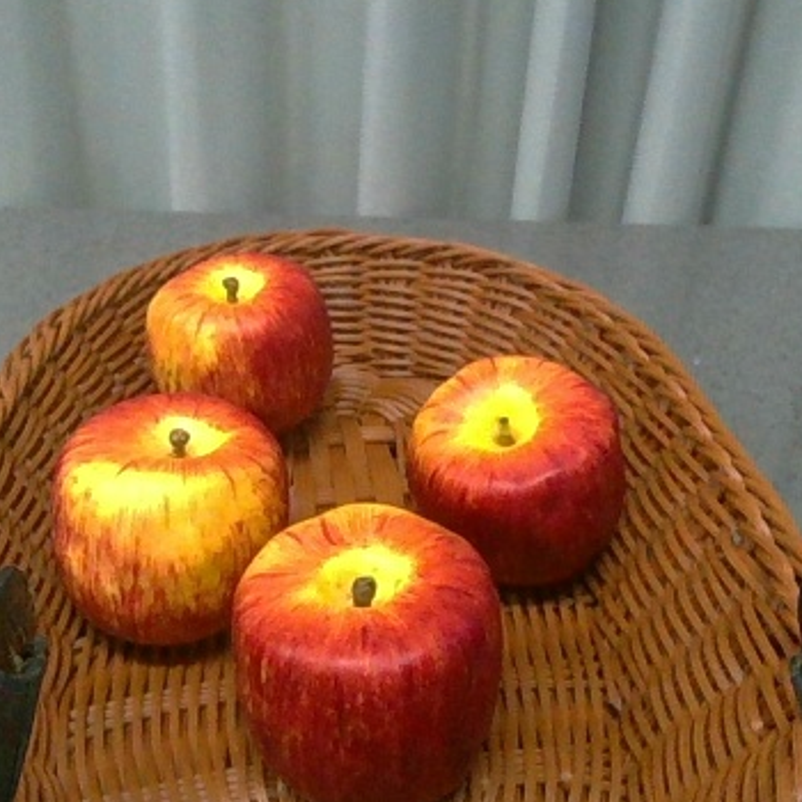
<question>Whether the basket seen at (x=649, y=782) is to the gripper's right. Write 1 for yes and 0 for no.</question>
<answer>1</answer>
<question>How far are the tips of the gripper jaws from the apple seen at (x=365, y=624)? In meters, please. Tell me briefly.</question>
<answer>About 0.106m straight-line.</answer>
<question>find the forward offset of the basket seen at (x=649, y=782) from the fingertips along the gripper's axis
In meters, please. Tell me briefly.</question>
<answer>That'd be 0.070m.</answer>
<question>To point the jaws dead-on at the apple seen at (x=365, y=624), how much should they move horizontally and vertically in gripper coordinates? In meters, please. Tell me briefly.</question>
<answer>It's 0.002m to the right and 0.078m down.</answer>
